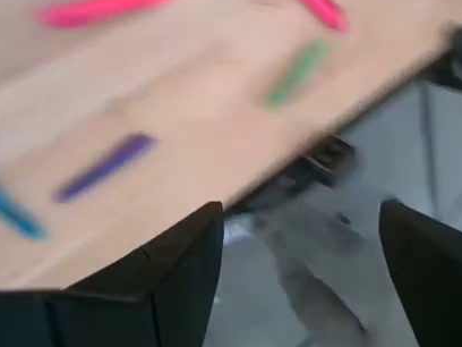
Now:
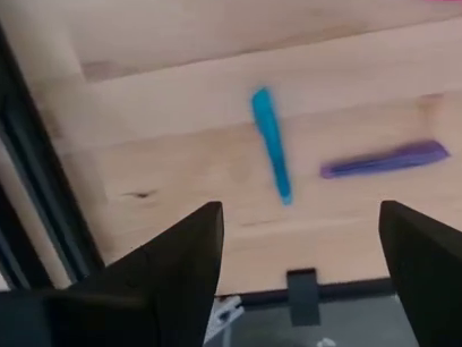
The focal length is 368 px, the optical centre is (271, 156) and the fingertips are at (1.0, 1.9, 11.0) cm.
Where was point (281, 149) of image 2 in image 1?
[5, 198]
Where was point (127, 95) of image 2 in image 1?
out of view
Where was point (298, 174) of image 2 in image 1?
[36, 209]
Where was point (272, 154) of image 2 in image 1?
[0, 205]
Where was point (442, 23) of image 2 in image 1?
[88, 43]
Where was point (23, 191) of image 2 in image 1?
out of view
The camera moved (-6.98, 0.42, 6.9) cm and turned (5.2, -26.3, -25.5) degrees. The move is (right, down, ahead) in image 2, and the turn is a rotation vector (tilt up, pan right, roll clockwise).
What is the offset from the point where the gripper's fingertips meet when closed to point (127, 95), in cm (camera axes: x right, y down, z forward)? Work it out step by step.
In image 1: out of view, so can't triangulate
Estimated depth ~ 25.7 cm
Right of the camera = (x - centre x) * depth / focal length = (127 - 271) * 25.7 / 368 = -10.1 cm
Down from the camera = (y - centre y) * depth / focal length = (95 - 156) * 25.7 / 368 = -4.3 cm
Offset = (right, down, depth) - fingertips = (-10.1, -4.3, 25.7) - (1.0, 1.9, 11.0) = (-11.1, -6.2, 14.7) cm
Between the fingers? no
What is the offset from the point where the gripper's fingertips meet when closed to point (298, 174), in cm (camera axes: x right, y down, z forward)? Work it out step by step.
In image 1: (36, 209)
Lens distortion: small
Without the rotation = (36, 209) rotated by (-5.2, 26.3, 25.5) degrees = (219, 175)
Disparity in x = 219 - 298 = -79 px
Pixels from centre = 219 - 271 = -52 px
Depth = (focal length * move right - pixels from centre * move ahead) / disparity = (368 * (-6.98) - (-52) * 6.9) / (-79) = (-2568.64 - (-358.8)) / (-79) = -2209.84 / (-79) = 28.0 cm
Right of the camera = (x - centre x) * depth / focal length = (298 - 271) * 28.0 / 368 = 2.1 cm
Down from the camera = (y - centre y) * depth / focal length = (174 - 156) * 28.0 / 368 = 1.4 cm
Offset = (right, down, depth) - fingertips = (2.1, 1.4, 28.0) - (1.0, 1.9, 11.0) = (1.1, -0.5, 17.0) cm
Between the fingers? no
